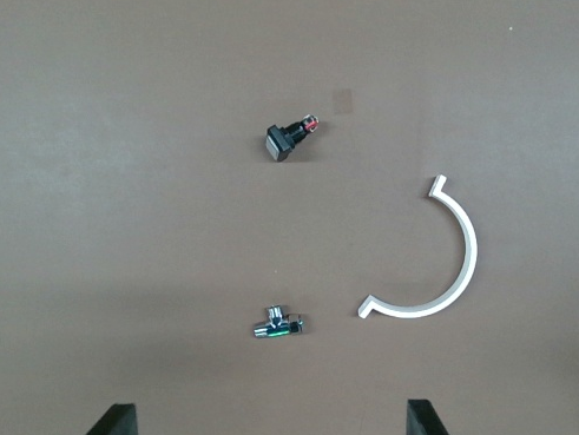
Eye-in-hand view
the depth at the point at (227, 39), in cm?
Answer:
57.3 centimeters
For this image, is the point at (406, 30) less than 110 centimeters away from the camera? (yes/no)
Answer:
Yes
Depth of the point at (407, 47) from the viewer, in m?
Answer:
0.552 meters
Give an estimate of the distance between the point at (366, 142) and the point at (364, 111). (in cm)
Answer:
3.7 centimeters
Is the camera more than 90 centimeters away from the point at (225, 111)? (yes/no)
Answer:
No
